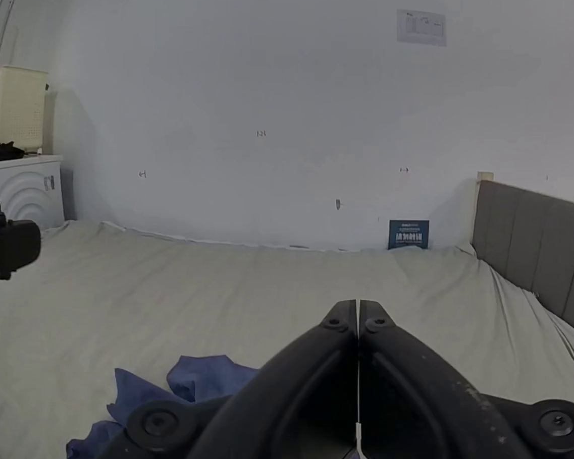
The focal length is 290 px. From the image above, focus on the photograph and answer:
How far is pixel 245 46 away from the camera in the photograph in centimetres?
108.8

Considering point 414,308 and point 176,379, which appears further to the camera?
point 414,308

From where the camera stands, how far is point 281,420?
0.185ft

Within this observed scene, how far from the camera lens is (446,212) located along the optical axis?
3.604 ft

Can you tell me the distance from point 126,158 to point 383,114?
50.96 inches

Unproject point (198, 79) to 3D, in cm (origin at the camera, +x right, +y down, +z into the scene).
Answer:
(-44.0, -65.3, 117.3)

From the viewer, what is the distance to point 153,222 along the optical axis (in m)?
1.413

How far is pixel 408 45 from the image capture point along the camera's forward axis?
37.00 inches

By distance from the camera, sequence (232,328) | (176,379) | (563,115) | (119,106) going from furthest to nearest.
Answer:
(119,106), (563,115), (232,328), (176,379)

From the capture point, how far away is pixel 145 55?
1.199m

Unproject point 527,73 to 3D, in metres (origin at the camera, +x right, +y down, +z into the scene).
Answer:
(1.063, -0.688, 0.831)

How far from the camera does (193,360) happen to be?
527mm

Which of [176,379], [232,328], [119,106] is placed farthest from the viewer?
[119,106]

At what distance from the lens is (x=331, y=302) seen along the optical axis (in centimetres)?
75.1

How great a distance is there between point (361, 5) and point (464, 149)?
78.1 centimetres

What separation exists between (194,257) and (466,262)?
38.75 inches

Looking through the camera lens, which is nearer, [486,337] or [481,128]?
[486,337]

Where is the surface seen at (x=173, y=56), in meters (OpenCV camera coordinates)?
(-0.601, -0.781, 1.170)

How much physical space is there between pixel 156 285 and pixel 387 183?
0.937 m

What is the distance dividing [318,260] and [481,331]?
2.083 feet

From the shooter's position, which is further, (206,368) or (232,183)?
(232,183)

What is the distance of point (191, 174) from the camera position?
1.297 m

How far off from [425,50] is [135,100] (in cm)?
142.2
